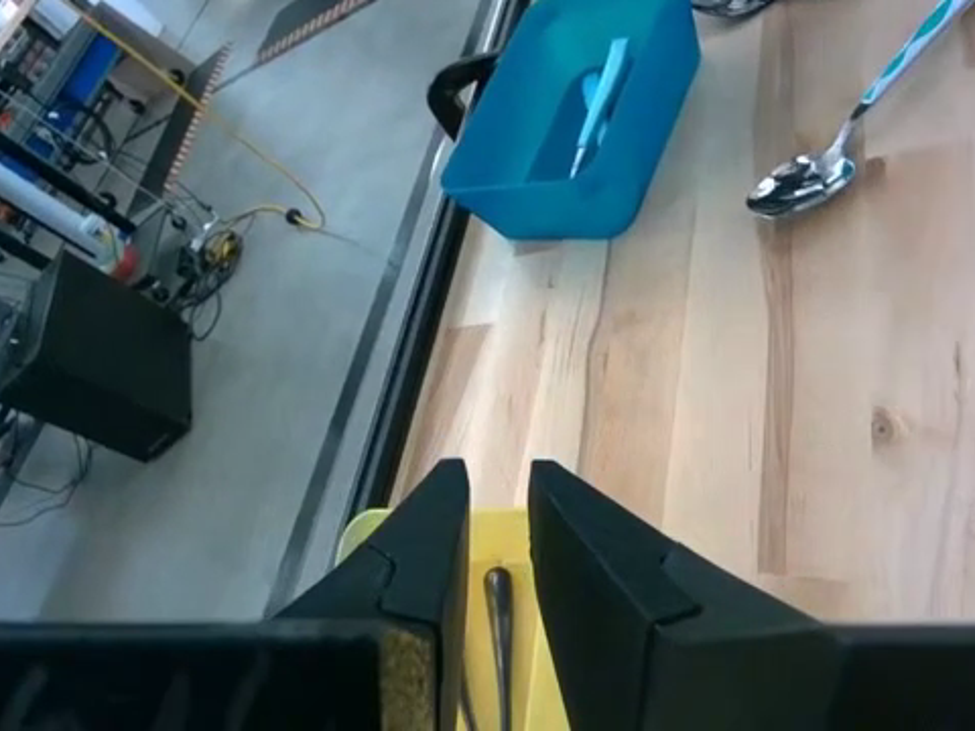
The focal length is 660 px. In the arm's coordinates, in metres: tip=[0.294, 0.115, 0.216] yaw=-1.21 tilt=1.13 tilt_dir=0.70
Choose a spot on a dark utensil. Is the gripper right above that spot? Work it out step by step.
Dark utensil: pixel (496, 622)
Going straight down, the gripper lands at: (809, 713)
Gap right in the picture ≈ -0.133 m
Gap up in the picture ≈ 0.059 m
Picture right, in the arm's axes = (cos(yaw), sin(yaw)) = (cos(-1.21), sin(-1.21)) = (0.353, -0.936)
Picture up, in the arm's axes = (-sin(yaw), cos(yaw)) = (0.936, 0.353)
Move = gap right * picture right + gap up * picture up = -0.133 * (0.353, -0.936) + 0.059 * (0.936, 0.353) = (0.008, 0.145) m
Goal = tip + move = (0.294, 0.115) + (0.008, 0.145) = (0.302, 0.260) m
Length of the move = sqrt(0.008^2 + 0.145^2) = 0.145 m
Lined up (within 0.02 m)? 0.145 >= 0.02, so no
